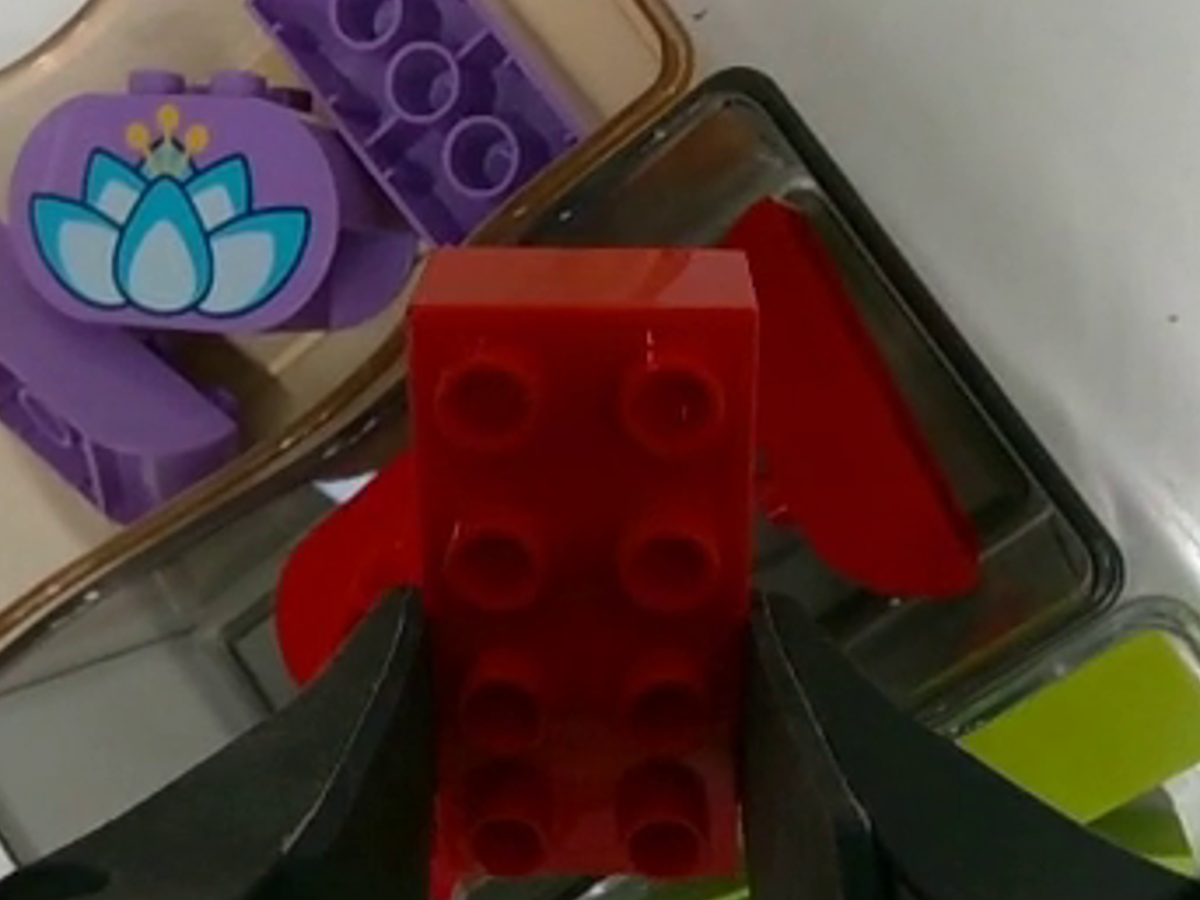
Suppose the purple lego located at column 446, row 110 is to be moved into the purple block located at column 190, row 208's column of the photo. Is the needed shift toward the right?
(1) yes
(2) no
2
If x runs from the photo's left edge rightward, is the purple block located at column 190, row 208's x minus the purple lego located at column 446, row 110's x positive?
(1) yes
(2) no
2
